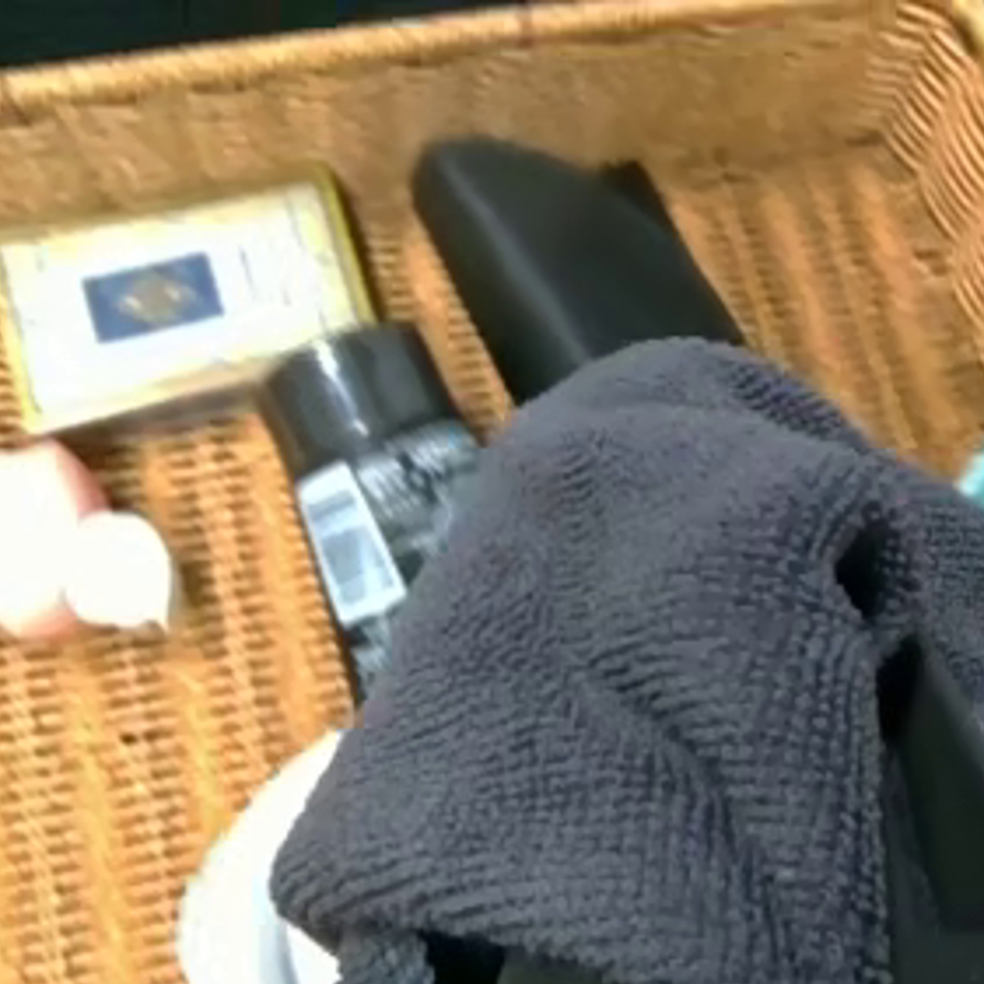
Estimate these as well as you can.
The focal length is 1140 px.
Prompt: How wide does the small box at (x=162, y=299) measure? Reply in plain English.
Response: I'd estimate 0.057 metres.

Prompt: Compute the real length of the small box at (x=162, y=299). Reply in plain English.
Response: I'd put the small box at (x=162, y=299) at 0.095 metres.

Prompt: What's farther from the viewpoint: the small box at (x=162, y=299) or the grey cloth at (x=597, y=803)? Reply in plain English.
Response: It would be the small box.

